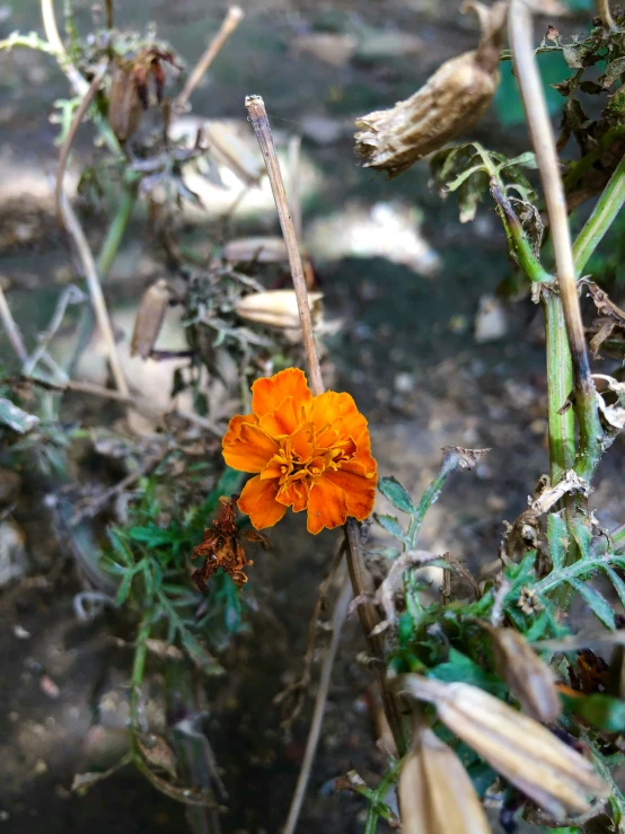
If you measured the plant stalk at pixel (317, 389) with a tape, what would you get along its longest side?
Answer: I'd put the plant stalk at pixel (317, 389) at 17.0 centimetres.
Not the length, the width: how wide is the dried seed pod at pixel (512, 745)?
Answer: About 1.2 centimetres.
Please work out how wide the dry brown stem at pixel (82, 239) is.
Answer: It's about 0.4 centimetres across.
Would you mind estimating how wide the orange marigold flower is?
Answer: 4.3 centimetres wide.
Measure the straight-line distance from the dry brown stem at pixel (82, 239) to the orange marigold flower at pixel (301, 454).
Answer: I get 15.9 centimetres.
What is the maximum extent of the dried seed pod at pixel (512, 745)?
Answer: Best guess, 4.3 centimetres.
